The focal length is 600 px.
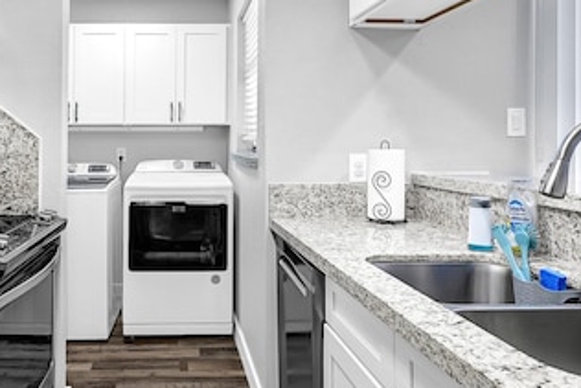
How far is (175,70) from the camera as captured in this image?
4.17 meters

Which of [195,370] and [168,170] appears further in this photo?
[168,170]

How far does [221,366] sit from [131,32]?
2.34 meters

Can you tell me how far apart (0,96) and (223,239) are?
1.62m

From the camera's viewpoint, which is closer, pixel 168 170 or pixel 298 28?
pixel 298 28

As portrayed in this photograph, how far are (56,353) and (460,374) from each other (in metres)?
1.95

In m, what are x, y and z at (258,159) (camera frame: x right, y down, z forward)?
(-0.16, -0.16, 2.78)

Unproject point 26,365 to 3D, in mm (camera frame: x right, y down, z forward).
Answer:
(-841, 548, 1861)

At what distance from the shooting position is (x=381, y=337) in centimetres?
137

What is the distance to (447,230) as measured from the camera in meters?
2.30

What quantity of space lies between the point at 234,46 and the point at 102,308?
196 cm

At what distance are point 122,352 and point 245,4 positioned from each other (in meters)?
2.13

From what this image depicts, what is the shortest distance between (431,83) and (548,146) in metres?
0.57

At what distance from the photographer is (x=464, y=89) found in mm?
2692

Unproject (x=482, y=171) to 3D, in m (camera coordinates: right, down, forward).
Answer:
(0.78, -0.10, 2.74)

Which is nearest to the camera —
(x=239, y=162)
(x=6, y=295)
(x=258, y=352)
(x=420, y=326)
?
(x=420, y=326)

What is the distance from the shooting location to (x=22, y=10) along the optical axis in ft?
7.58

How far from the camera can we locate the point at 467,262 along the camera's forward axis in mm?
1816

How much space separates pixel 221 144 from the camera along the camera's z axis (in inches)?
182

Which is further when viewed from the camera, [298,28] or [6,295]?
[298,28]

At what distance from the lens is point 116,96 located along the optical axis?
162 inches

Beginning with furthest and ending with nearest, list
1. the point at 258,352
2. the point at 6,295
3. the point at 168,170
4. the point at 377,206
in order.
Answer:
the point at 168,170, the point at 258,352, the point at 377,206, the point at 6,295

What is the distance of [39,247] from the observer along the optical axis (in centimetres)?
194
